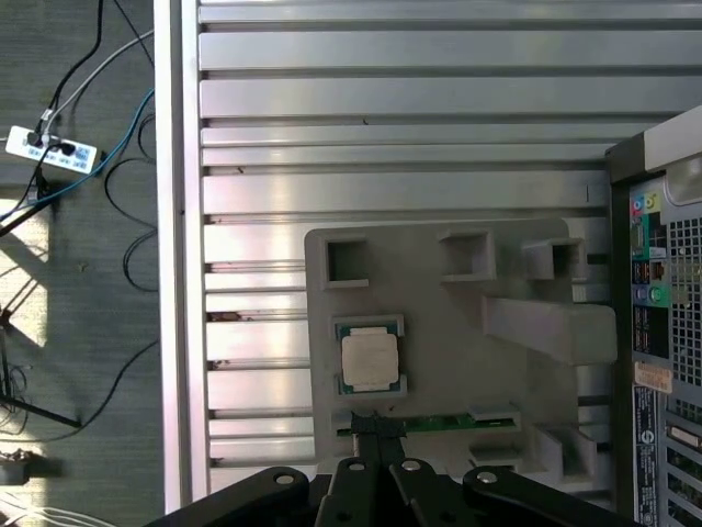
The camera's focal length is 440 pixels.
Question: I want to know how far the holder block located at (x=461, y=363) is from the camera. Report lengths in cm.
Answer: Close to 35.3 cm.

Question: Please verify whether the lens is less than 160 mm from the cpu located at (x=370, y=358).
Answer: Nope

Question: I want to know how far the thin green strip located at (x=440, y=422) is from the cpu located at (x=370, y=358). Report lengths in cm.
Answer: roughly 7.7 cm

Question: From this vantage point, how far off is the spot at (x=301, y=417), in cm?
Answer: Maybe 35.5 cm.

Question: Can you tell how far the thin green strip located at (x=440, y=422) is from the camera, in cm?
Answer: Its depth is about 34.3 cm.

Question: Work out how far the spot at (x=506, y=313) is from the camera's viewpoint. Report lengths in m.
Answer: 0.308 m from the camera.

